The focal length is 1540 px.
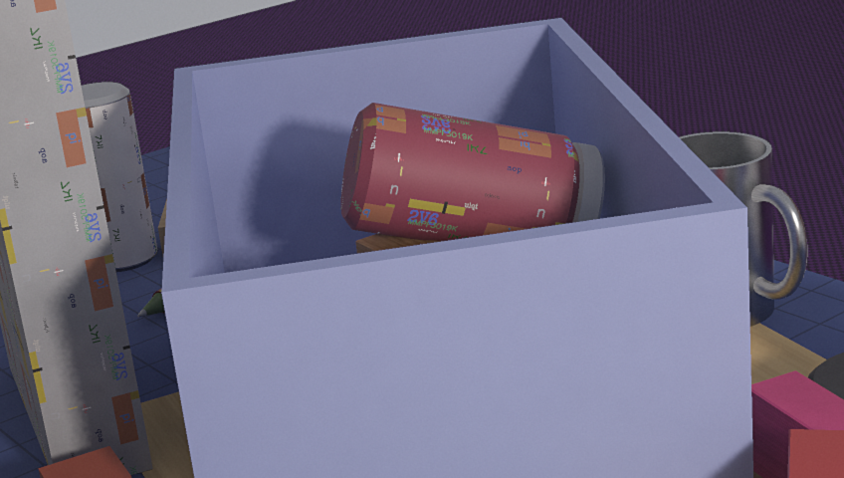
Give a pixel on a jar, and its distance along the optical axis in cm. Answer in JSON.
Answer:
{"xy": [463, 176], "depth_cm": 85.1}

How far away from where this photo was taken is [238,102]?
1.016m

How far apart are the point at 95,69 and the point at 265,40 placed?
0.592 meters

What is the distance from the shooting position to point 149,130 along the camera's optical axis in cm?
450.4

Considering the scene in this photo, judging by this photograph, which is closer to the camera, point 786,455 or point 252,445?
point 252,445

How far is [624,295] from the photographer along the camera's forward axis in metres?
0.693

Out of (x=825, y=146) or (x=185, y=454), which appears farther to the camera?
(x=825, y=146)

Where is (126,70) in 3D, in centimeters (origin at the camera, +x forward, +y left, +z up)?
(518.9, 99.2, 56.7)

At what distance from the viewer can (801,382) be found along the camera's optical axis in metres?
0.785

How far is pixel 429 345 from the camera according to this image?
68.9cm

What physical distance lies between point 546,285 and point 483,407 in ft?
0.214

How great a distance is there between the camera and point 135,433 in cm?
85.6

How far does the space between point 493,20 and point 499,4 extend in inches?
8.99

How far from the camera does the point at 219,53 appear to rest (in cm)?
527.8

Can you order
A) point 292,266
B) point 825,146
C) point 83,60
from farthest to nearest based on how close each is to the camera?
point 83,60 > point 825,146 > point 292,266

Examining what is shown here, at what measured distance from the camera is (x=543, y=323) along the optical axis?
0.693 m

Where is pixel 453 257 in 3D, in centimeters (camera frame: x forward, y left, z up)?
(67.6, -1.4, -0.8)

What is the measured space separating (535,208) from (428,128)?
0.075 metres
